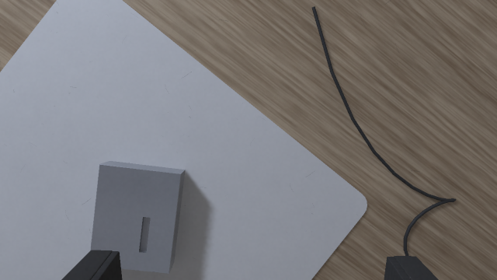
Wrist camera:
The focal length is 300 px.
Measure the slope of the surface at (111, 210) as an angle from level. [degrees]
0
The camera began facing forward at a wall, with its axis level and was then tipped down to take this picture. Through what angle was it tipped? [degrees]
86
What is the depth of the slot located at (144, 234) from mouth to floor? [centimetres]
0.5
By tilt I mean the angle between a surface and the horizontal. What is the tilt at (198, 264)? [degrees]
0
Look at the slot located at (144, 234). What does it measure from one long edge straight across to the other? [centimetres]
0.7
